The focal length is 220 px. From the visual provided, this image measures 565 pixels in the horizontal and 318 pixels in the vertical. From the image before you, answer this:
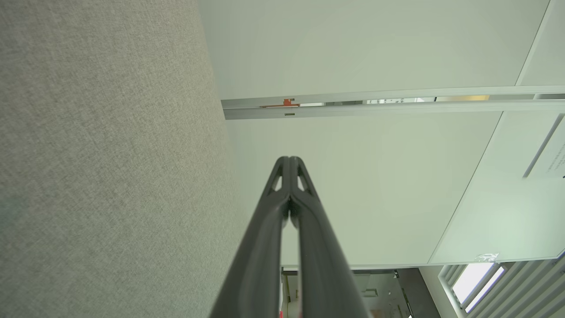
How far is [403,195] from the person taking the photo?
92.1 cm

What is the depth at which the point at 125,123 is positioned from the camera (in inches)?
7.22

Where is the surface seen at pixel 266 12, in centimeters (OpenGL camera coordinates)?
(-4.3, 39.6, -60.9)

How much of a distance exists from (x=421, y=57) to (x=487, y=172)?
59.9 cm

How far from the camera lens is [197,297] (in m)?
0.29

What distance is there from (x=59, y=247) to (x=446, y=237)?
1.37m

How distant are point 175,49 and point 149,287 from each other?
26.6 cm

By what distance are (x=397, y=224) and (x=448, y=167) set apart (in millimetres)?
348

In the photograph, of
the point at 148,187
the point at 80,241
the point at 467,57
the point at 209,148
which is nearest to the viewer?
the point at 80,241

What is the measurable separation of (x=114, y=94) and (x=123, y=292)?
16.7 cm

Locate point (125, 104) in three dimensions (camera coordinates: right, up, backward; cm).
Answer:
(-13.6, 4.1, -18.4)

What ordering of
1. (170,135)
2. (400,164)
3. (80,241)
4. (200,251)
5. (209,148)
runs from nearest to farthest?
(80,241)
(170,135)
(200,251)
(209,148)
(400,164)

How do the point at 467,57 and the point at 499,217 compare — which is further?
the point at 499,217

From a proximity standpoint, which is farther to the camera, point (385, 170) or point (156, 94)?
point (385, 170)

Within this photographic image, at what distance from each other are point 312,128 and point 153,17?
2.018ft

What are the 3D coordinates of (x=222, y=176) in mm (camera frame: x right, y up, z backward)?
(-110, -46, -399)

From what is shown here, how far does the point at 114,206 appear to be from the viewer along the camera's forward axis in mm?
170

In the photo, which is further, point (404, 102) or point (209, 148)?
point (404, 102)

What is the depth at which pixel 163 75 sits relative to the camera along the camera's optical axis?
237 millimetres

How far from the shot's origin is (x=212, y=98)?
373 mm

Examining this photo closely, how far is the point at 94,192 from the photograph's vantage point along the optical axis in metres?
0.15

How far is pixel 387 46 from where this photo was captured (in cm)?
63.4

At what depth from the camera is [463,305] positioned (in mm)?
2501
